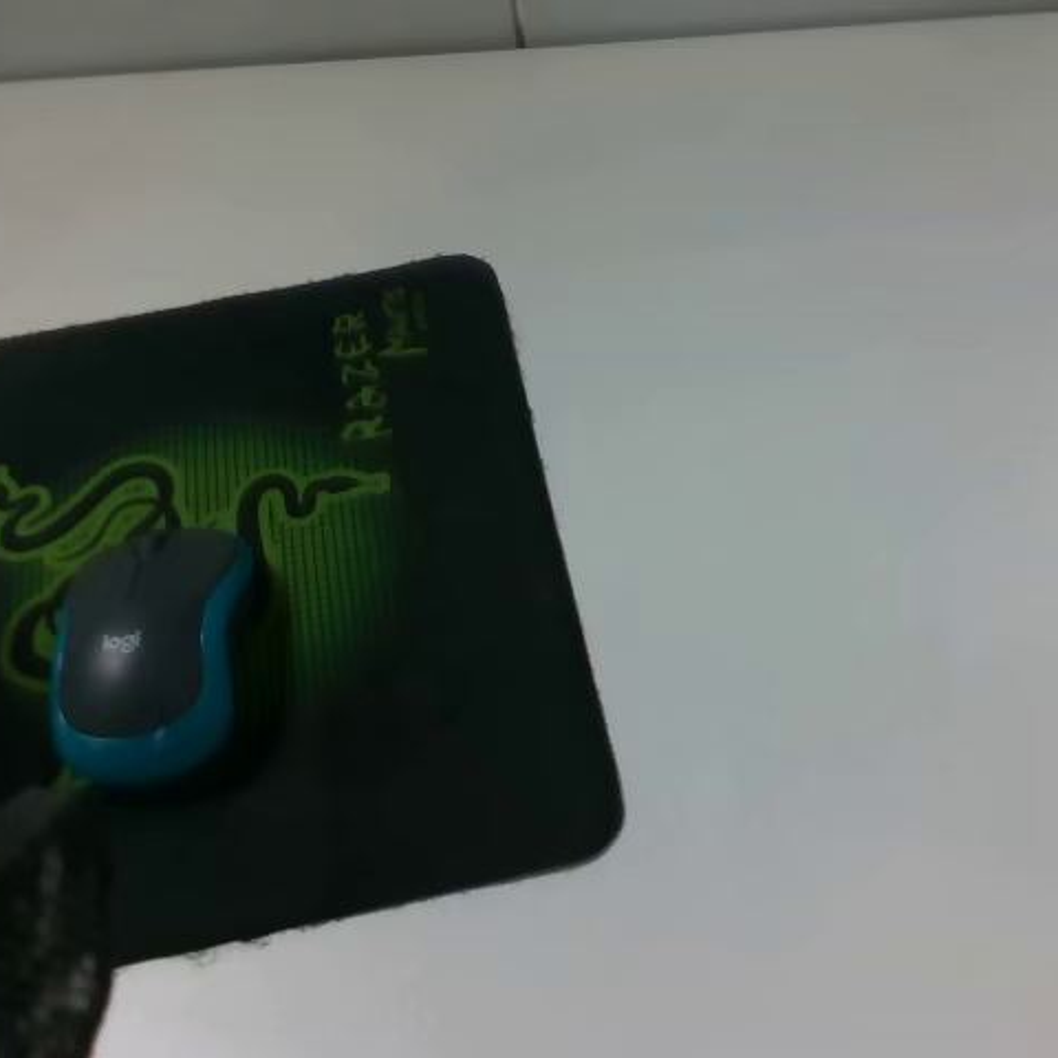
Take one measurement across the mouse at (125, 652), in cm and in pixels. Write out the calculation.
True span ≈ 5.2 cm
Opposite edges: (58, 644), (231, 665)
Span in pixels = √((231 − 58)² + (665 − 644)²) = 174 px
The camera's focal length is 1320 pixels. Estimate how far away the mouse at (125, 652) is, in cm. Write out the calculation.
Distance = focal length × true span ÷ span in pixels = 1320 × 5.2 ÷ 174 = 39.4 cm
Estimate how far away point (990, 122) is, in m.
0.566
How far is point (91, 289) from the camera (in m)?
0.557
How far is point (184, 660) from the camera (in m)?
0.396
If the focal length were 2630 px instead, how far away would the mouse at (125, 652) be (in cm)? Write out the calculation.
Distance = focal length × true span ÷ span in pixels = 2630 × 5.2 ÷ 174 = 78.6 cm
